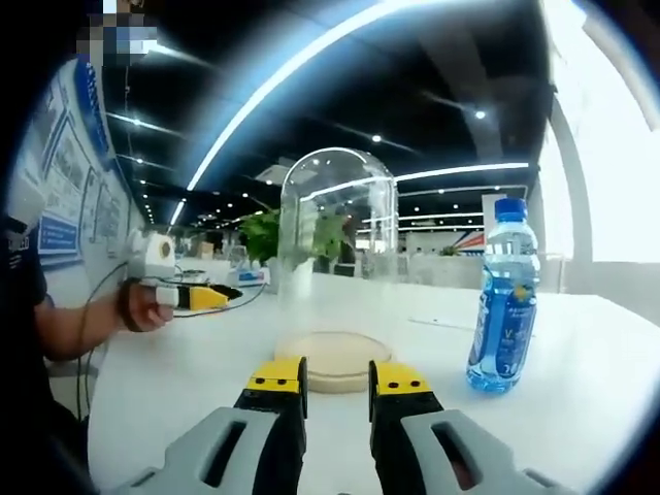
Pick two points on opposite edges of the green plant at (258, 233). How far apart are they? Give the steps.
Actual size ≈ 15.0 cm
Edge pixels: (258, 212), (258, 260)
Apparent size = 260 - 212 = 48 px
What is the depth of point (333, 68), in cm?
176.4
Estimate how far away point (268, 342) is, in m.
0.320
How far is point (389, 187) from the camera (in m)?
0.244
